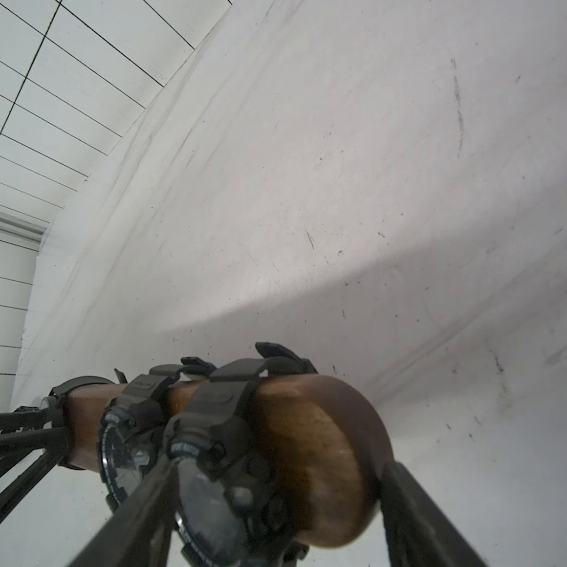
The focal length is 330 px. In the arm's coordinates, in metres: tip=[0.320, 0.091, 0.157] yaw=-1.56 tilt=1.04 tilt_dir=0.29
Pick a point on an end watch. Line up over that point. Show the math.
End watch: at (229, 487)
Where the gripper would land: (293, 481)
Offset right in the picture ≈ -0.017 m
Offset up in the picture ≈ -0.002 m
Picture right, in the arm's axes = (cos(yaw), sin(yaw)) = (cos(-1.56), sin(-1.56)) = (0.011, -1.000)
Picture up, in the arm's axes = (-sin(yaw), cos(yaw)) = (1.000, 0.011)
Move = offset right · picture right + offset up · picture up = -0.017 · (0.011, -1.000) + (-0.002) · (1.000, 0.011) = (-0.002, 0.017) m
New position = tip + move = (0.320, 0.091) + (-0.002, 0.017) = (0.318, 0.108) m
Distance to move = √((-0.002)² + 0.017²) = 0.017 m
Already lined up (within 0.02 m)? 0.017 < 0.02, so yes
